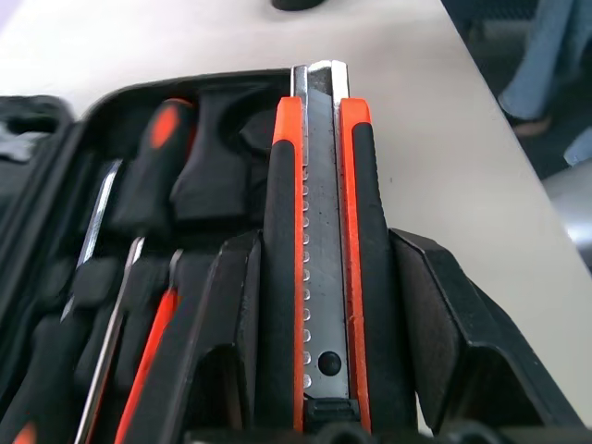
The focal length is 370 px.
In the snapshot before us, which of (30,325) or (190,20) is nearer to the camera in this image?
(30,325)

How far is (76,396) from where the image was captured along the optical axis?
12.7cm

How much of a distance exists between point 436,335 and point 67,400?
12.8cm

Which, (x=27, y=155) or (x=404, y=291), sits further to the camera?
(x=27, y=155)

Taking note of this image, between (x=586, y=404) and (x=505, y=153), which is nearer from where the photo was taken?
(x=586, y=404)

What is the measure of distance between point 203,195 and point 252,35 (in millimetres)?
174

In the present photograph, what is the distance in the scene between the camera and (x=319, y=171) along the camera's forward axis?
0.103m

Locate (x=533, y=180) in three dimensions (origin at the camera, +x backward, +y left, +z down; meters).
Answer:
(-0.173, -0.115, -0.021)

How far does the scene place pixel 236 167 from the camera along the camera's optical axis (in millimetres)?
172

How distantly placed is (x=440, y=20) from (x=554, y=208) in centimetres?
16.8

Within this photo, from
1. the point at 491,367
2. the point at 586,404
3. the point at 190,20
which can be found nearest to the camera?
the point at 491,367

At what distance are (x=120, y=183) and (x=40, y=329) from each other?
0.076 metres

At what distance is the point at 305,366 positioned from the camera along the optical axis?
77mm

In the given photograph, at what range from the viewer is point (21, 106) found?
0.209 metres

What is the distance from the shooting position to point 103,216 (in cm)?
17.0

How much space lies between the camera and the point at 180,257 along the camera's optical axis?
14.8 cm

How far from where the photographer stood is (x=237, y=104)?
196 millimetres

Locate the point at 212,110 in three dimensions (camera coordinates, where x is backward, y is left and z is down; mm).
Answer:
(-194, 43, -61)

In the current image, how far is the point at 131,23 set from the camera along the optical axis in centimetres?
31.0

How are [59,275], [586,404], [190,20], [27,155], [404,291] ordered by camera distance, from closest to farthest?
[404,291] → [586,404] → [59,275] → [27,155] → [190,20]

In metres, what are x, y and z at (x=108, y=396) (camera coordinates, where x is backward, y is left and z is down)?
(-0.126, 0.065, 0.060)

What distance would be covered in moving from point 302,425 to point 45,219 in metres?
0.151
